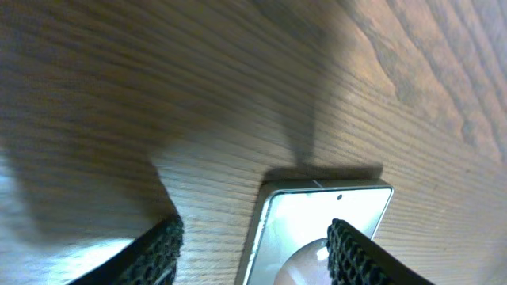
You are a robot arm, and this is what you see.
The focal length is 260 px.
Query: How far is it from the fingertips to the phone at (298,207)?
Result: 2.5 centimeters
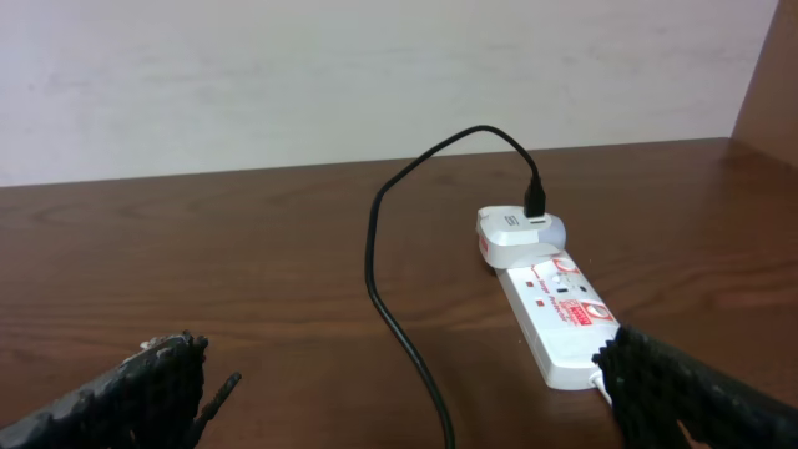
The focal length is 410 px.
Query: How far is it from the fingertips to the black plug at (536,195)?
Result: 28.1 centimeters
